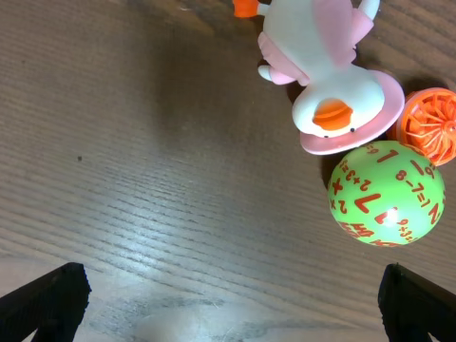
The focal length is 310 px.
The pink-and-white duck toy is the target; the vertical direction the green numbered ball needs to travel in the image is up.
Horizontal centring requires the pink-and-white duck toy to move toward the left.
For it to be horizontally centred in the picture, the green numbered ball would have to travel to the left.
